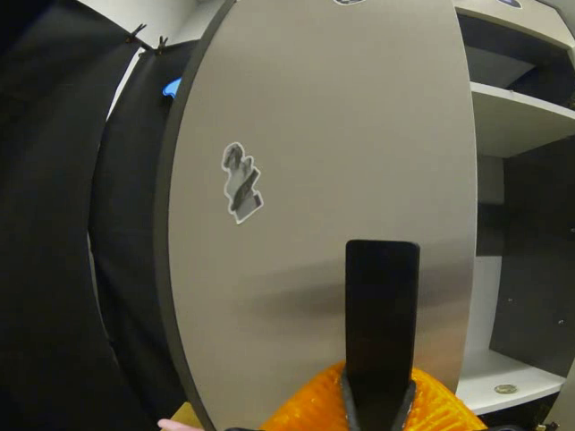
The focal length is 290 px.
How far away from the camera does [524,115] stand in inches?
9.17

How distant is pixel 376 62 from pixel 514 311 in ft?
1.617

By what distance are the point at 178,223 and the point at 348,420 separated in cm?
19.8

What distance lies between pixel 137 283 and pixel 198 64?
68.6 cm

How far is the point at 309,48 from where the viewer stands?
0.204 meters

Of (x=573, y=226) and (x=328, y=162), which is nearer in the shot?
(x=328, y=162)

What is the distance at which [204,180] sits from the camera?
0.728 feet

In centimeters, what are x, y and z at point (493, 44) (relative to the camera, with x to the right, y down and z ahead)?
(26.0, -29.9, 26.4)

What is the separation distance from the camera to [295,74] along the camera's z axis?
20.5 cm

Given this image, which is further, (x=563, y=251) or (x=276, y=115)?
(x=563, y=251)

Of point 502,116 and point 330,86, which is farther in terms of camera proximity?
point 502,116

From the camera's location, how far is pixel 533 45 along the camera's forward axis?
22.3 centimetres

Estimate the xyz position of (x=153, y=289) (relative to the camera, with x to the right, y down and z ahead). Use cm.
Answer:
(-38.6, 21.1, 71.2)

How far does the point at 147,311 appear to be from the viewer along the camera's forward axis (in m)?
0.706

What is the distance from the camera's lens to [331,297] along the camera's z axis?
0.188 metres

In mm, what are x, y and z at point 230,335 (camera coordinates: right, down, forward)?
(-52, 106, 210)

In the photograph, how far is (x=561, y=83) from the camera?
22.4cm

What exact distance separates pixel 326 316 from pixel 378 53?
232 mm

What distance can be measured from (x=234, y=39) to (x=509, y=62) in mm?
402

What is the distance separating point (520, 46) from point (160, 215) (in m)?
0.504

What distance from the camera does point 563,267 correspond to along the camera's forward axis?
0.802ft
